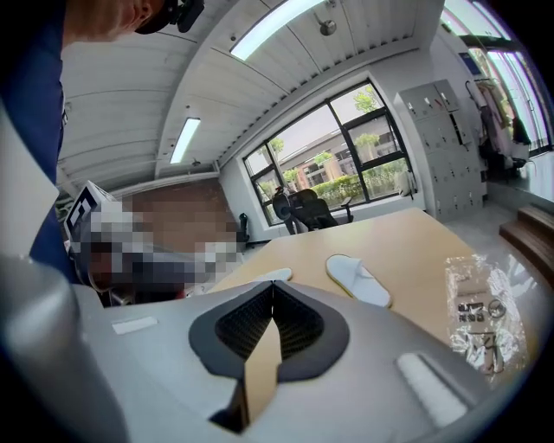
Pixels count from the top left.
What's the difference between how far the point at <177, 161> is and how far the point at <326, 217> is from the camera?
2.2 feet.
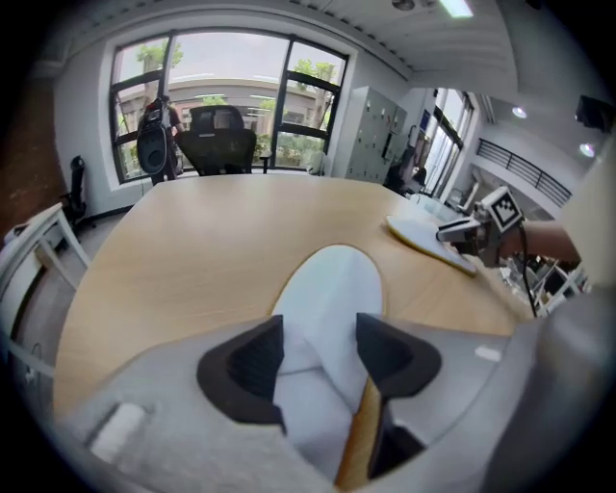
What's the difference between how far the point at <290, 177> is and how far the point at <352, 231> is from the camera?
0.8 feet.
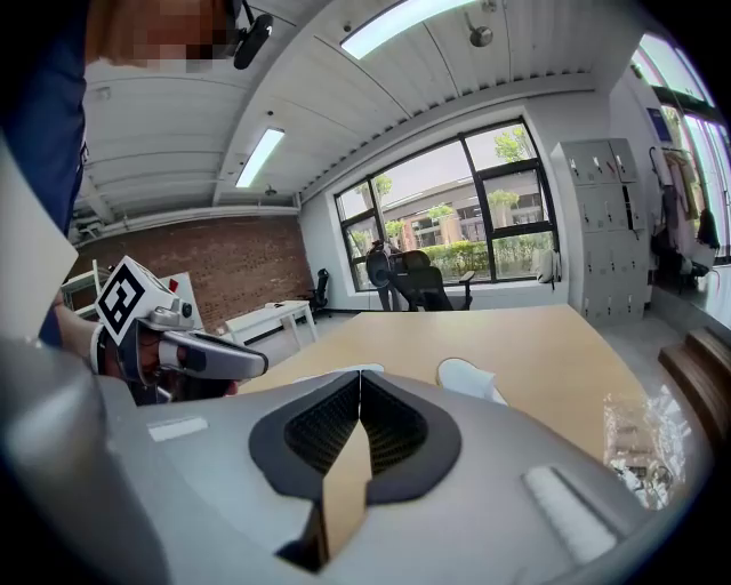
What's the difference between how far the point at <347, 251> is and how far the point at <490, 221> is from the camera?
5.3 feet.
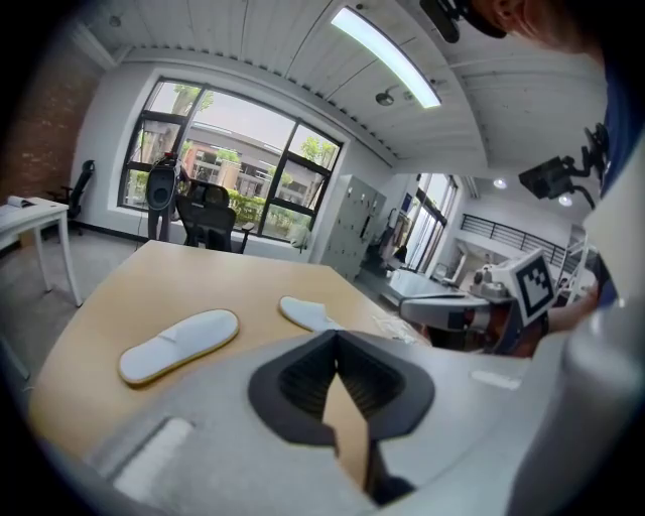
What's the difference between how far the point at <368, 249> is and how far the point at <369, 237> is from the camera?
2.2 feet.
